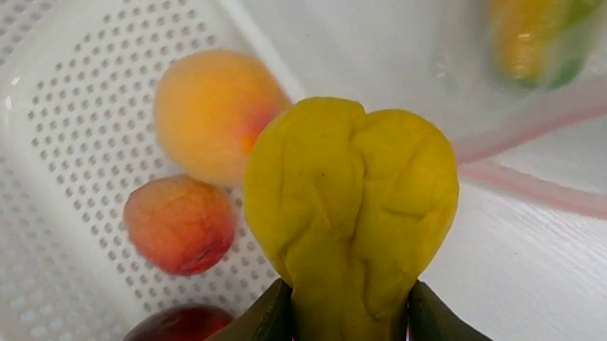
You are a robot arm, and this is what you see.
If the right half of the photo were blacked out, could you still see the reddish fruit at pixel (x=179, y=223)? Yes.
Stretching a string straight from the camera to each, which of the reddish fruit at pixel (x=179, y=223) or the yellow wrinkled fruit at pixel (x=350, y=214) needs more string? The reddish fruit.
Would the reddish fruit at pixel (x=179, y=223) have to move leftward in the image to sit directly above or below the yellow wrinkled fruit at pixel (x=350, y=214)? No.
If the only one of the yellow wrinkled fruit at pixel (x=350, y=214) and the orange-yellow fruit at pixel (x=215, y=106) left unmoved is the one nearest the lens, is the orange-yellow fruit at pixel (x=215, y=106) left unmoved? No.
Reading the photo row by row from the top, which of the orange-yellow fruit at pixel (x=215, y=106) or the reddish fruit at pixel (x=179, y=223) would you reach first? The orange-yellow fruit.
